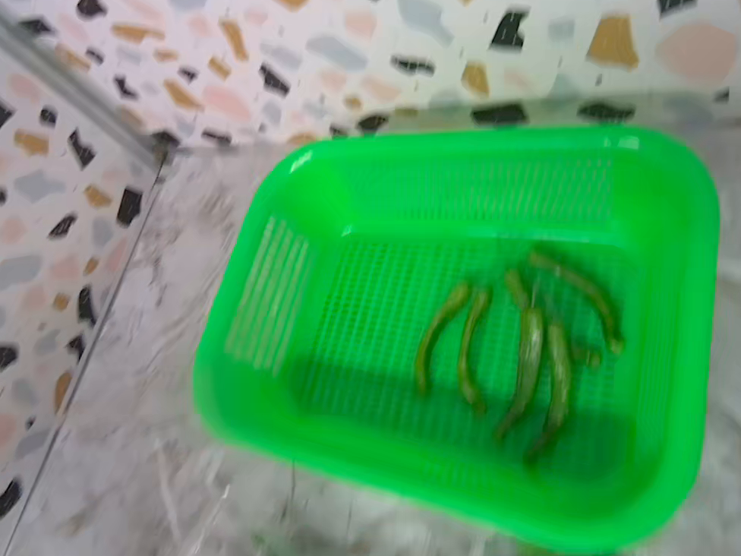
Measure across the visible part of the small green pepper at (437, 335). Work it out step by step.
Physical size ≈ 9.4 cm
Edges: (416, 385), (460, 282)
Apparent size = √((460 - 416)² + (385 - 282)²) = 112 px
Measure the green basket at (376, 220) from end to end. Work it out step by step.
Physical size ≈ 38.1 cm
Edges: (211, 310), (708, 349)
Apparent size = √((708 - 211)² + (349 - 310)²) = 499 px
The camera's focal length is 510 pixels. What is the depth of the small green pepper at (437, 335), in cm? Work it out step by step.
Distance from the camera = focal length · physical size / apparent size = 510 · 9.4 / 112 = 42.8 cm
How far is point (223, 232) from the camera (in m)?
0.632
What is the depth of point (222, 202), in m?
0.655
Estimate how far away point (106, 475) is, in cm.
56.6
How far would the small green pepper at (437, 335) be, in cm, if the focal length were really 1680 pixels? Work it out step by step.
Distance from the camera = focal length · physical size / apparent size = 1680 · 9.4 / 112 = 141.0 cm
